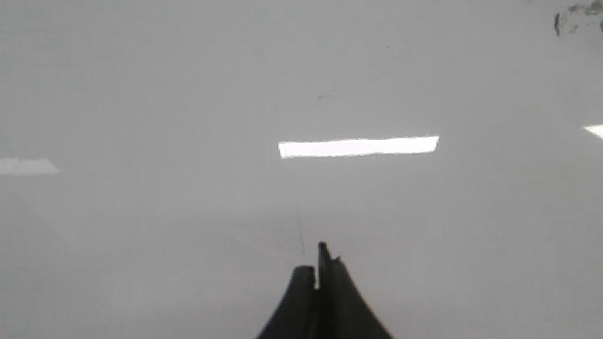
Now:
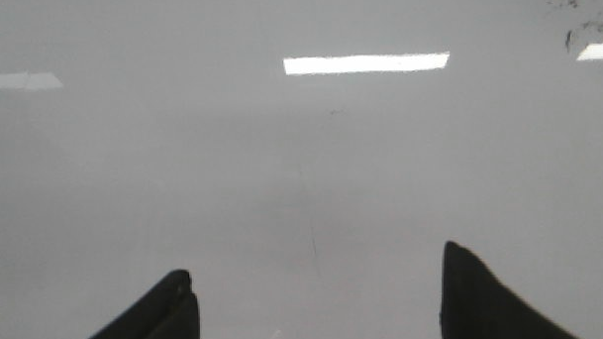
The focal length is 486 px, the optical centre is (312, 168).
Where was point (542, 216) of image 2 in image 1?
[546, 202]
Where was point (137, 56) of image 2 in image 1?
[117, 39]
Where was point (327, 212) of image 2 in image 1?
[314, 201]
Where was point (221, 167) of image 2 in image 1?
[200, 153]
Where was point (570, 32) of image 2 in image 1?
[558, 15]
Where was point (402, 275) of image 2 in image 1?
[398, 270]
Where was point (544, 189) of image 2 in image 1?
[546, 173]
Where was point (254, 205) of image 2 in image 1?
[236, 194]
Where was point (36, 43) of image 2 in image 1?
[14, 27]
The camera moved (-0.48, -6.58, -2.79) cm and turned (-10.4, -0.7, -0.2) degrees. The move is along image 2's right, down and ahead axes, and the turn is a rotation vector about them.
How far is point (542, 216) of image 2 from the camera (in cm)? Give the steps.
Same point in image 1: (546, 202)
Lens distortion: small
Without the rotation = (546, 202) rotated by (10.4, 0.7, 0.2) degrees = (554, 114)
Disparity in y = 114 - 216 = -102 px
Pixels from centre = 114 - 168 = -54 px
Depth = (focal length × move down - pixels from centre × move ahead) / disparity = (486 × (-6.58) - (-54) × (-2.79)) / (-102) = (-3197.88 - 150.66) / (-102) = -3348.54 / (-102) = 32.8 cm
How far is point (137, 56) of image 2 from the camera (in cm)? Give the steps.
Same point in image 1: (117, 39)
Lens distortion: small
Without the rotation = (117, 39) rotated by (10.4, 0.7, 0.2) degrees = (111, -61)
Disparity in y = -61 - 56 = -117 px
Pixels from centre = -61 - 168 = -229 px
Depth = (focal length × move down - pixels from centre × move ahead) / disparity = (486 × (-6.58) - (-229) × (-2.79)) / (-117) = (-3197.88 - 638.91) / (-117) = -3836.79 / (-117) = 32.8 cm
